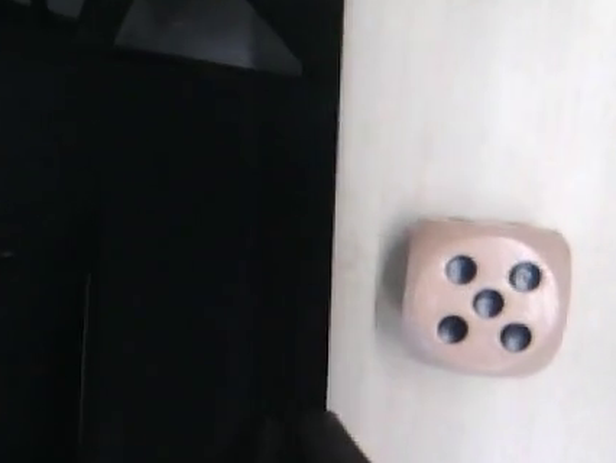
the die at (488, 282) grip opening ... 29 mm.
